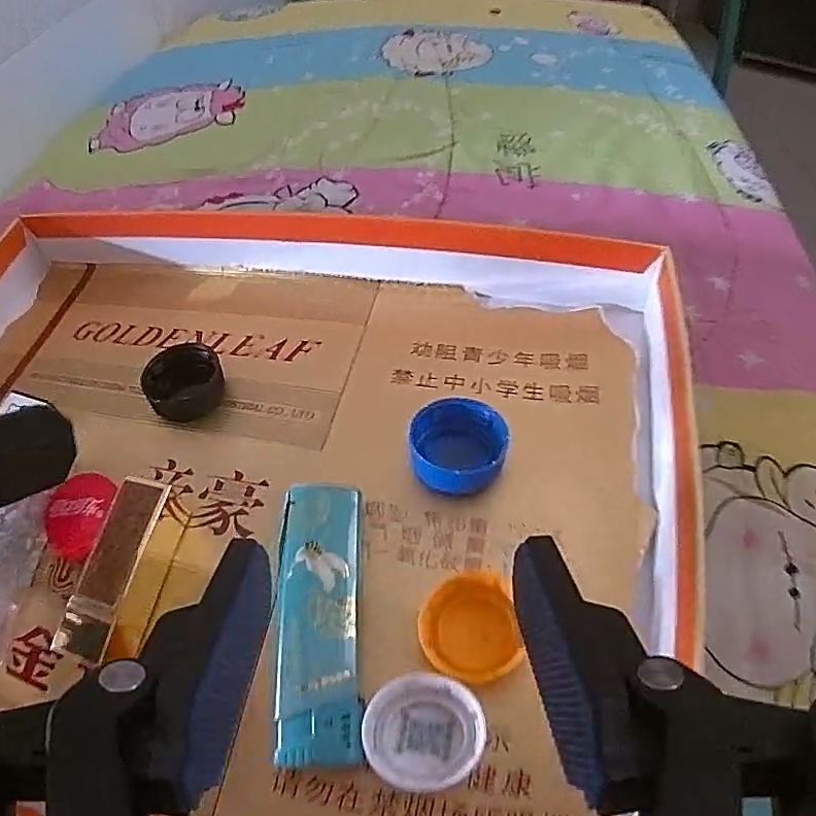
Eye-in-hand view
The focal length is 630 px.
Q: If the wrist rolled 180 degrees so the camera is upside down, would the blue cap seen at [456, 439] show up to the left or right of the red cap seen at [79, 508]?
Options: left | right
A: left
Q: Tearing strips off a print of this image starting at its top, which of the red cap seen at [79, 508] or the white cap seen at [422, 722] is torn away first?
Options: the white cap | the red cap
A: the red cap
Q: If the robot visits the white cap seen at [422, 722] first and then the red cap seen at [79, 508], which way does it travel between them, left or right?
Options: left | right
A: left
